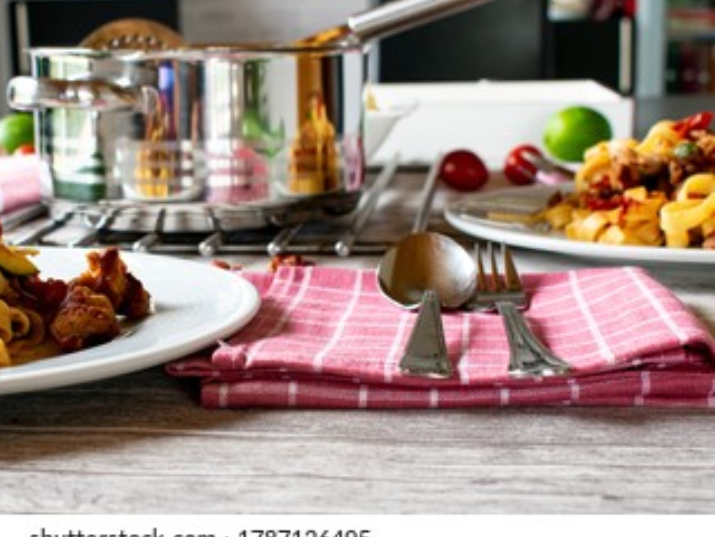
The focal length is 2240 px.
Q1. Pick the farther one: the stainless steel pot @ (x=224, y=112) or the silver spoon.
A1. The stainless steel pot.

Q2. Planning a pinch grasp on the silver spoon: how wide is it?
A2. 0.045 m.

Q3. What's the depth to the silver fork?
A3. 0.972 m.

